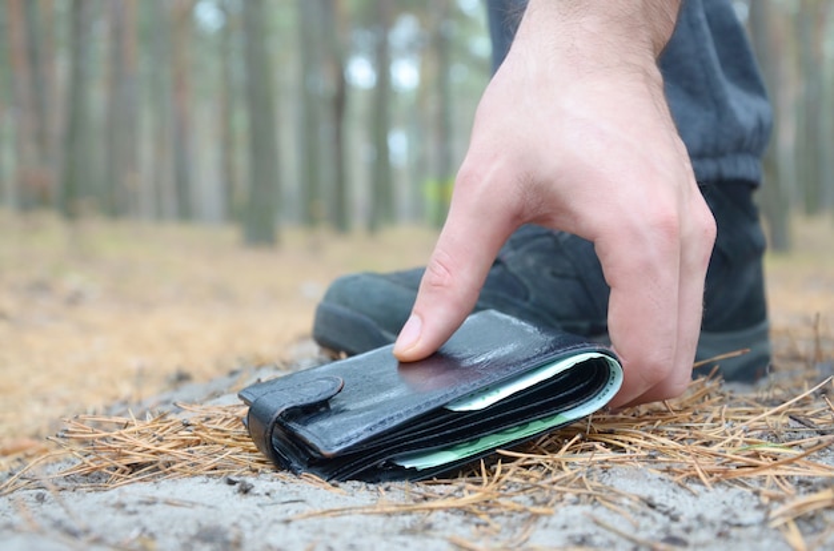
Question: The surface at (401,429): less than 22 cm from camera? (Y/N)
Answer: N.

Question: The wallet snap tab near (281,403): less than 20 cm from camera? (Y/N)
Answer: N.

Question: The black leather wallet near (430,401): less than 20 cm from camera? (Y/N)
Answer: N.

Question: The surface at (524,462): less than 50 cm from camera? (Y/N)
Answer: Y.

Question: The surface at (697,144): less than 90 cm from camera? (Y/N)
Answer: Y.

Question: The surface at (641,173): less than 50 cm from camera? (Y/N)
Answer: Y.

